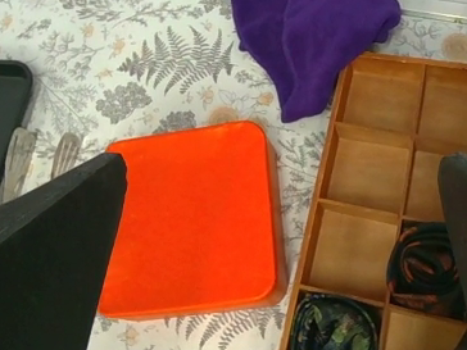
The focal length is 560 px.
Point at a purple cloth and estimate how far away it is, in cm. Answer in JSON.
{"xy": [312, 17], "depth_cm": 63.3}
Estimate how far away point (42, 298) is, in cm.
9.8
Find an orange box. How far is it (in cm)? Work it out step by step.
Location: (198, 263)
Endpoints: (175, 132), (195, 312)
Size in the image = √((195 − 175)² + (312 − 132)²) = 181 px
Actual size ≈ 18.4 cm
Distance = focal length × actual size / size in the image = 560 × 18.4 / 181 = 56.9 cm
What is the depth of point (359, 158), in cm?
61.2
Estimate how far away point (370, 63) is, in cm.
62.4
